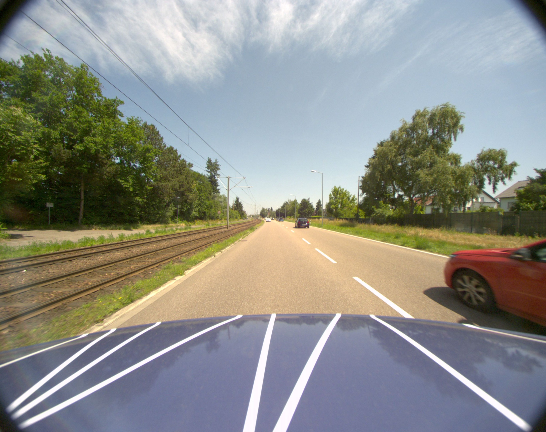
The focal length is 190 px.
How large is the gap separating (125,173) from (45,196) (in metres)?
8.64

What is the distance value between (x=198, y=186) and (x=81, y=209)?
825 inches

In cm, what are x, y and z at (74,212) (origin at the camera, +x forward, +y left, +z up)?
(2313, 2404, 67)

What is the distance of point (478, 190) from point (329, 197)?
40271 millimetres

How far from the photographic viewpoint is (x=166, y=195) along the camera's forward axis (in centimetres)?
3154

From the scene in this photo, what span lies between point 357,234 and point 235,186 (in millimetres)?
17422

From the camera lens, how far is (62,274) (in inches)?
230

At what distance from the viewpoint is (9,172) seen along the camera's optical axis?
12.3m

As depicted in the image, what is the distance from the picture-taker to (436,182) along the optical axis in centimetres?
1976

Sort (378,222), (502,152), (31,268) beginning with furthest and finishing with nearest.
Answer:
1. (378,222)
2. (502,152)
3. (31,268)

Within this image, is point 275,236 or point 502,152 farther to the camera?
point 502,152

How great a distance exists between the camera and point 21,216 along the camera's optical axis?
786 inches

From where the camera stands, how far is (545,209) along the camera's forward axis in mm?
14271

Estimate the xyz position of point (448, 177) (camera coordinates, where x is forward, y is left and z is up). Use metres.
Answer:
(18.77, -17.05, 3.97)

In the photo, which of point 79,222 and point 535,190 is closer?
point 535,190

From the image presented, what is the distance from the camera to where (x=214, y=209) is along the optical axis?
5438cm

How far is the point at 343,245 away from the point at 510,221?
1456cm

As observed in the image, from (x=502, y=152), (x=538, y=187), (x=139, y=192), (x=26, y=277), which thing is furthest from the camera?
(x=139, y=192)

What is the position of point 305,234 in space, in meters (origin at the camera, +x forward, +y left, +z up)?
(17.97, -2.96, -1.55)

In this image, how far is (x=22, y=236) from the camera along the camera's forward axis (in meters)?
15.3

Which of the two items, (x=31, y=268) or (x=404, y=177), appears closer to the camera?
(x=31, y=268)

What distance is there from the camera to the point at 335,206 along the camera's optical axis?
54447mm

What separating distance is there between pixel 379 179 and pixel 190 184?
2999cm
